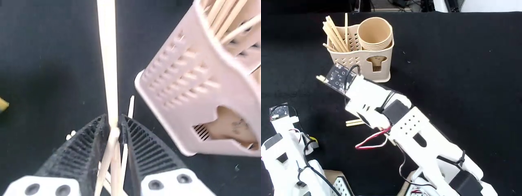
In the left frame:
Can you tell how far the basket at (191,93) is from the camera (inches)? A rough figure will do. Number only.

8

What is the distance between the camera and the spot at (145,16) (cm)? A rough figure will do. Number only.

32

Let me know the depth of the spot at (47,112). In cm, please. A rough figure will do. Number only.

24

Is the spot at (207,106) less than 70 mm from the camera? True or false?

false

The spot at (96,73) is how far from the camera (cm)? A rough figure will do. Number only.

27

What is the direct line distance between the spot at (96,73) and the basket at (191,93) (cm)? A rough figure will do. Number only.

14

